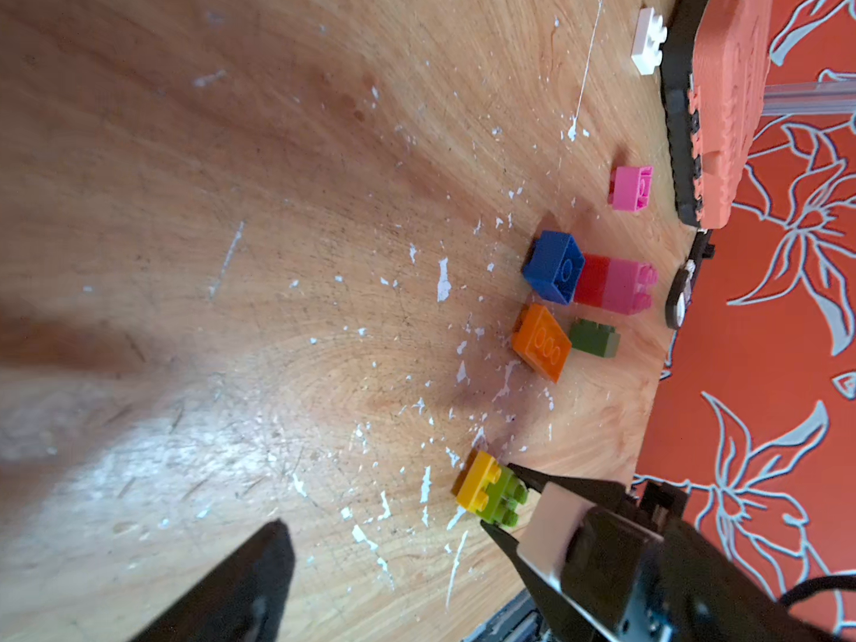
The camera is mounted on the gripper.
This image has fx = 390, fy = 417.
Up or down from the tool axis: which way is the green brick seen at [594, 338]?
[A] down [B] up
A
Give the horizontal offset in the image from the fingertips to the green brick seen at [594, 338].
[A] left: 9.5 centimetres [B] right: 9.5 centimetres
B
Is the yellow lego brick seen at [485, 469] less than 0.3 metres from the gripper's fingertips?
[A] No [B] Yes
B
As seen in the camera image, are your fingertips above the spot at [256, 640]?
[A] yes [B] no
A
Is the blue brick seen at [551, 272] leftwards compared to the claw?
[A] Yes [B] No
B
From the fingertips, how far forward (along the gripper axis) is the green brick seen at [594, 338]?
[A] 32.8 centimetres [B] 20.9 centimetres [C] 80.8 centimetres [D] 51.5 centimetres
B
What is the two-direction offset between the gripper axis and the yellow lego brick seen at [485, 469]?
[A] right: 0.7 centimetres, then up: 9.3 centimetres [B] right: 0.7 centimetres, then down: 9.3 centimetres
B
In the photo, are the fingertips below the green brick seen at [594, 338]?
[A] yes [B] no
A
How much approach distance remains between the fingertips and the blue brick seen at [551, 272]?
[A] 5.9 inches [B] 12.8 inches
A
